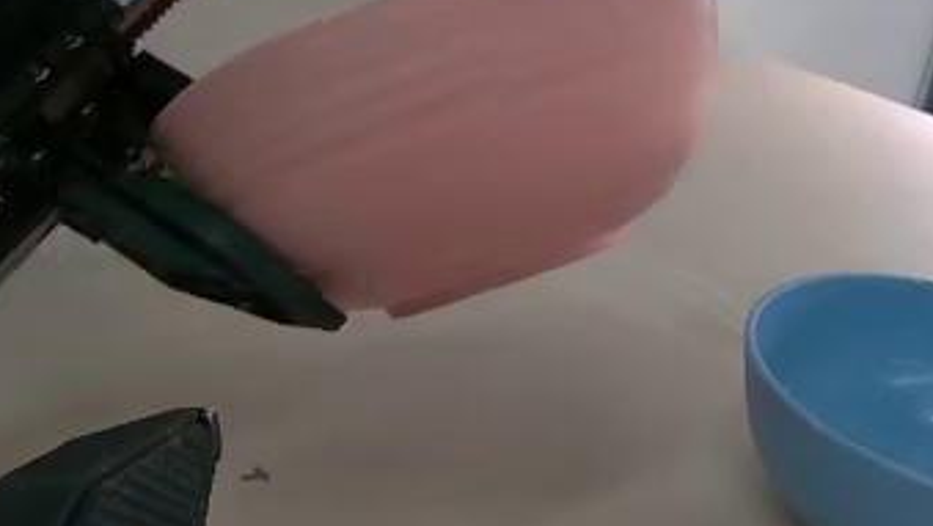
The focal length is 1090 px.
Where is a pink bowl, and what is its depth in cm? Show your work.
Pixel: (458, 136)
Edge pixels: (234, 214), (714, 44)
Span in the image = √((714 - 234)² + (214 - 44)²) = 509 px
Actual span ≈ 11.6 cm
Distance = focal length × actual span / span in the image = 1090 × 11.6 / 509 = 24.8 cm
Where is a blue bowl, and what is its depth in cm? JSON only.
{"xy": [862, 362], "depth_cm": 36.8}
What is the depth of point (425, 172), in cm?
23.3
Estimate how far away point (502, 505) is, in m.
0.32
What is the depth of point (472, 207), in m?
0.24
